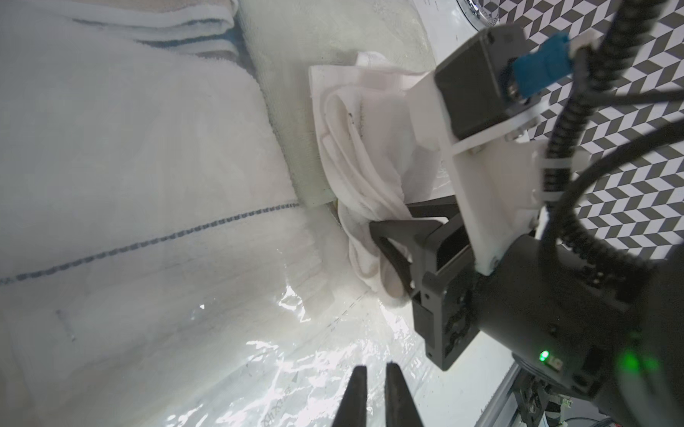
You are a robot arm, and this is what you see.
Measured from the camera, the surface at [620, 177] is 18.6 inches away.
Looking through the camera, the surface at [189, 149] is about 5.9 inches away.
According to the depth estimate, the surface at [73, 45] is 5.1 inches from the camera.
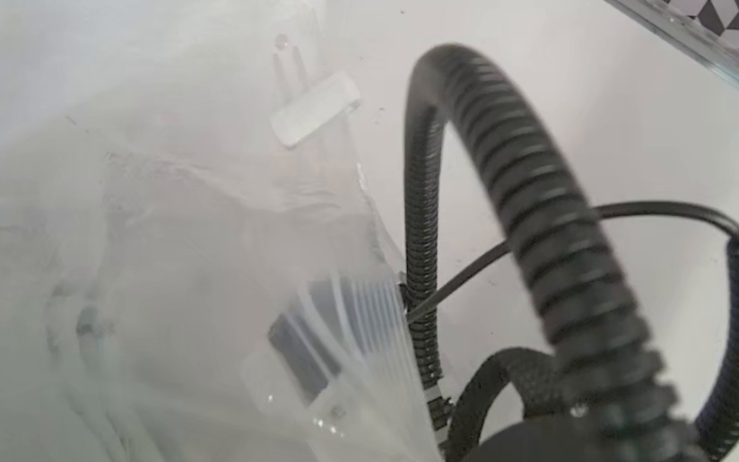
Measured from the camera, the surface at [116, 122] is 14.2 inches away.
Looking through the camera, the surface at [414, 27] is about 16.0 inches away.
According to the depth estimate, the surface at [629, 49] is 16.0 inches from the camera.
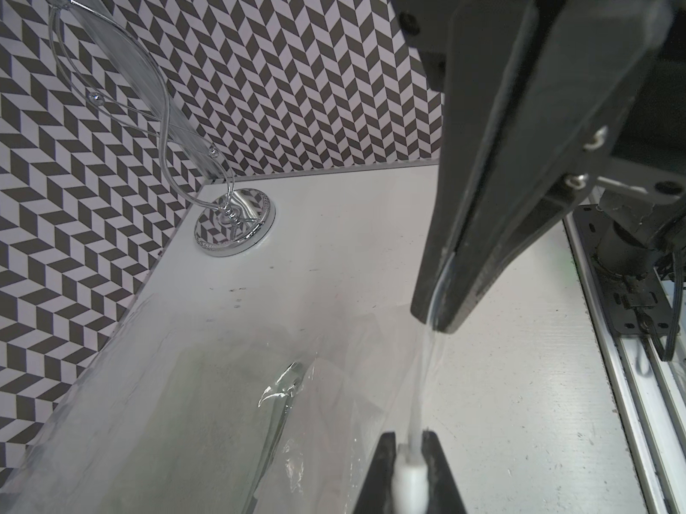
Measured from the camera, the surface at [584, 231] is 13.2 inches away.
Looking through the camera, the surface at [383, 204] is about 19.2 inches away.
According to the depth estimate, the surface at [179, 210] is 25.8 inches from the camera.
